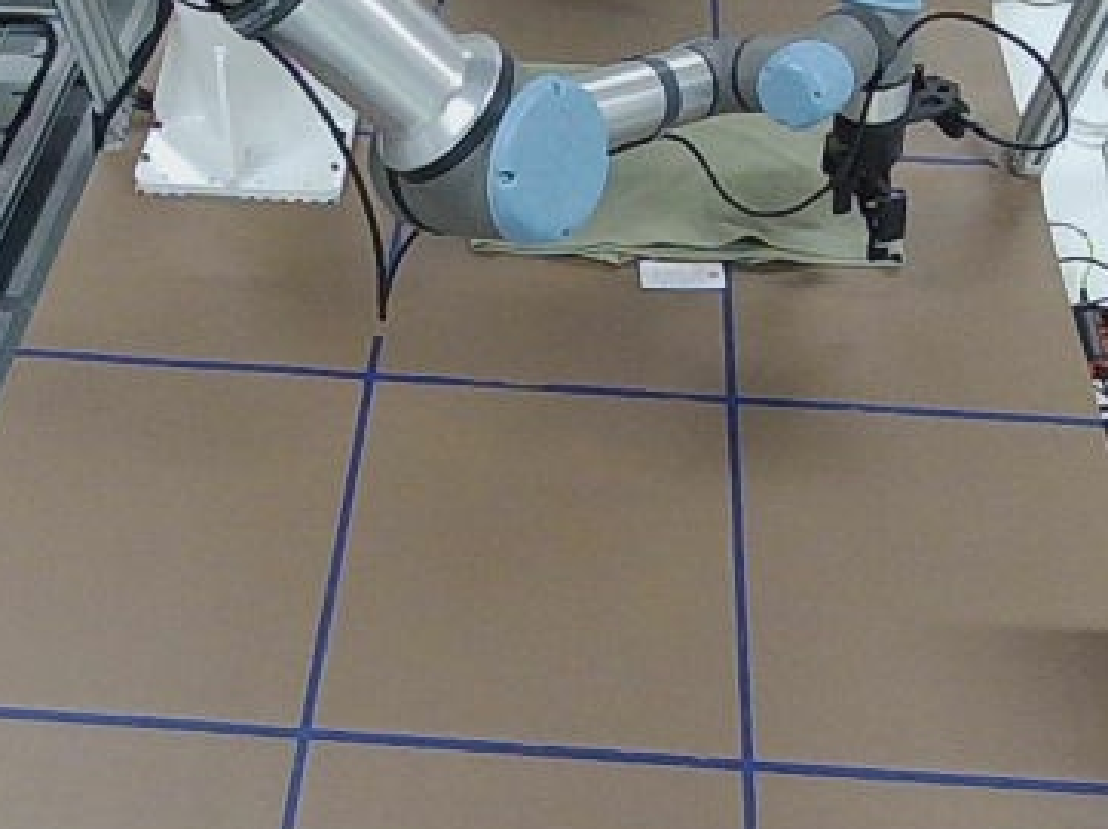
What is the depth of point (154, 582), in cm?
111.0
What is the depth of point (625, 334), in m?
1.285
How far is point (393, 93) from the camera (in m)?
0.742
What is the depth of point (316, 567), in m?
1.117
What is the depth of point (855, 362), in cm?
126.8
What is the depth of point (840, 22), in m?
1.049
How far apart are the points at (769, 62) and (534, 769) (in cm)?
67.6
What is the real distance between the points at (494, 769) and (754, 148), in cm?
86.5
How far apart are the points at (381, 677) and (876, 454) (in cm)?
56.4
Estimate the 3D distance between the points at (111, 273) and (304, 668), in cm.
56.8
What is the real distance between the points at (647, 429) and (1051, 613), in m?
0.433
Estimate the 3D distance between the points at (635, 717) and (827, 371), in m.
0.464
